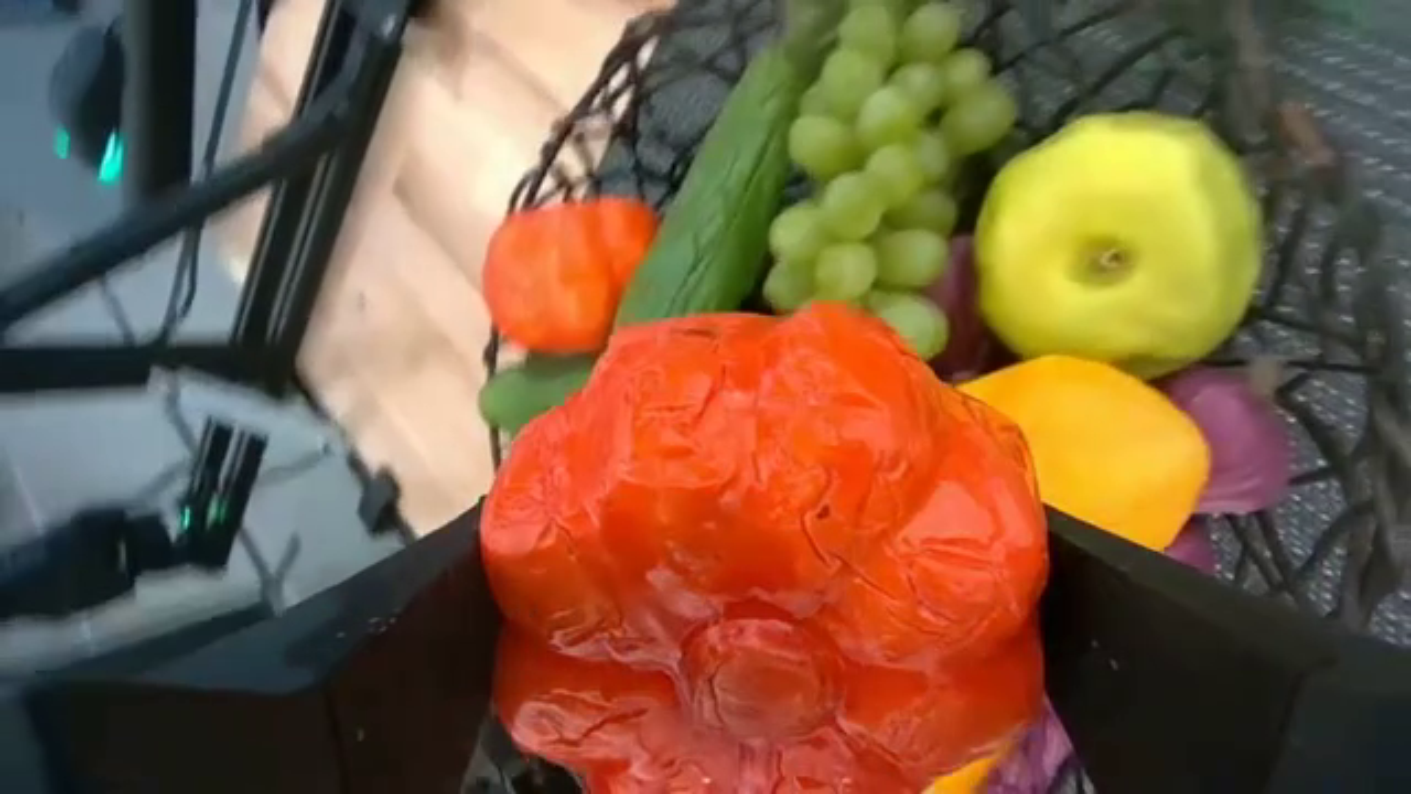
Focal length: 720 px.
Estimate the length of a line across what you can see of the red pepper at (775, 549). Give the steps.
True size: about 6.7 cm
Opposite edges: (481, 549), (1046, 549)
Size in the image = 1046 - 481 = 565 px
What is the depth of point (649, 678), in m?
0.088
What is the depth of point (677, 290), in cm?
23.3
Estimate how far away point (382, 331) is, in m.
0.555
